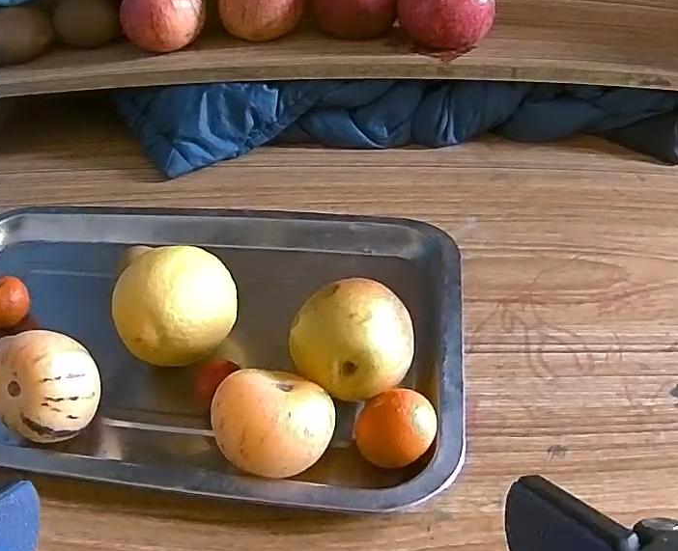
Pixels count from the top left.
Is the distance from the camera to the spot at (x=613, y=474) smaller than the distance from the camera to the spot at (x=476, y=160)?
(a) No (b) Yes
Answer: b
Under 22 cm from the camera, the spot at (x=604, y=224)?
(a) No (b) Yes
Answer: a
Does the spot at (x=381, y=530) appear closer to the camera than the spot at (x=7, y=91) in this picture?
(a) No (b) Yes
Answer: b
